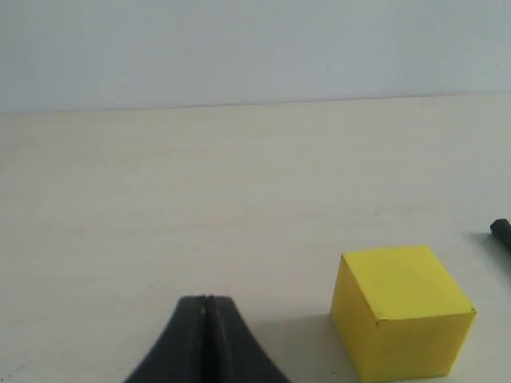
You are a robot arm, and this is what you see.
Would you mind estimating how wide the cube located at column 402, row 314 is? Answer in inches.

3.6in

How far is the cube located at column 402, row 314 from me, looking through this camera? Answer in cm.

26.5cm

